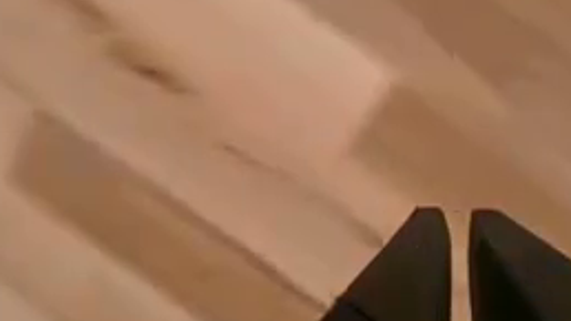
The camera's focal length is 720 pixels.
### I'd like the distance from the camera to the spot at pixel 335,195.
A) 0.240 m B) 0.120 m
A

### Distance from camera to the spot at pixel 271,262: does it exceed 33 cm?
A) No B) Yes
A

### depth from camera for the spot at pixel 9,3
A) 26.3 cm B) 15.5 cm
A

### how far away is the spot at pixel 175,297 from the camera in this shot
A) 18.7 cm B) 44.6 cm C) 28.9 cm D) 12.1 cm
C

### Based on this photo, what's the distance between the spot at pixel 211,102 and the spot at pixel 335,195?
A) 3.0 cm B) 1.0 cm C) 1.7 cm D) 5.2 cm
D

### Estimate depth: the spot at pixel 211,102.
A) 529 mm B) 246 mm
B

